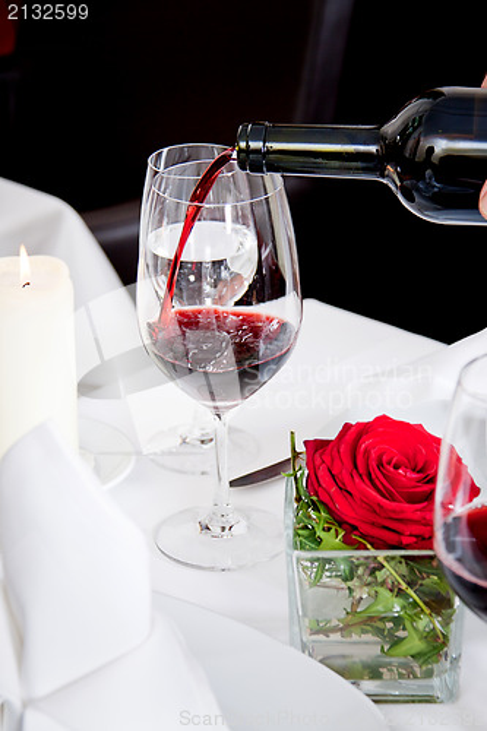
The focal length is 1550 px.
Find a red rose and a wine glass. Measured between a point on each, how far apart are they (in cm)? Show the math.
Red rose: pixel (378, 481), depth: about 74.7 cm
Wine glass: pixel (220, 331), depth: about 84.6 cm
Gap across the image: about 10.8 cm
Depth gap = 84.6 - 74.7 = 9.9 cm
Straight-line distance = sqrt(gap across the image^2 + depth gap^2) = sqrt(10.8^2 + 9.9^2) = 14.7 cm
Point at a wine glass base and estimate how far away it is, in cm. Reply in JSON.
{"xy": [223, 541], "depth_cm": 86.9}
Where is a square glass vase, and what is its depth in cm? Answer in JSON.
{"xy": [376, 617], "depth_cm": 73.5}
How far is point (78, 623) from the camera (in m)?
0.613
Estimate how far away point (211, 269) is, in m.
0.846
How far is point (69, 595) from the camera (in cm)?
61.3
